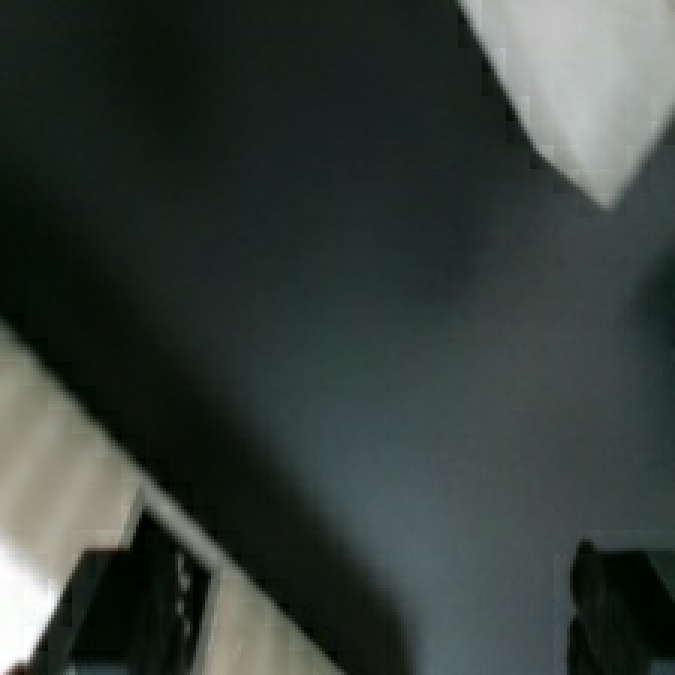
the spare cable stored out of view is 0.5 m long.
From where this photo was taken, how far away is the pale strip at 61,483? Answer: Somewhere near 111 mm.
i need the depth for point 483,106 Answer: Estimated at 109 mm.
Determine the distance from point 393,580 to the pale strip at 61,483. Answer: About 86 mm apart.
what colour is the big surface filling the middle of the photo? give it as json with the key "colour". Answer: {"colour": "dark grey"}
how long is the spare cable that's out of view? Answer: the spare cable is 0.5 m long.
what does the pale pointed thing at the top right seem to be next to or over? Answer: it's over or right up against the big dark surface.
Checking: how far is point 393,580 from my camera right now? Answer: The camera is 136 mm from point 393,580.
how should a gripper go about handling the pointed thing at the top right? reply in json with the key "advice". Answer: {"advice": "approach slowly, get a clearer view of it first, then grip it gently by its sides rather than by the tip"}
